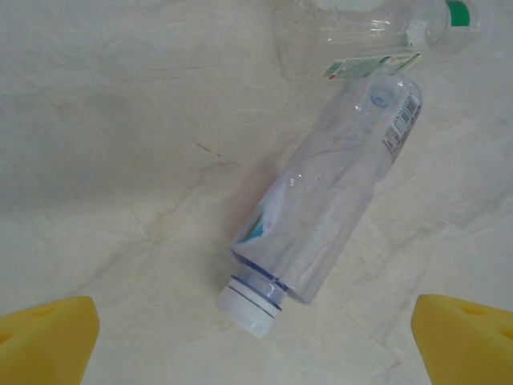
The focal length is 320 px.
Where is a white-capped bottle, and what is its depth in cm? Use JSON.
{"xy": [287, 246], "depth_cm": 16.5}
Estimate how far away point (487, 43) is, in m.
0.298
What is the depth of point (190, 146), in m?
0.208
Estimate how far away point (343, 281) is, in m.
0.218
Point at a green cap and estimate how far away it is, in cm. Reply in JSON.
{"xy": [460, 15], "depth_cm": 22.6}
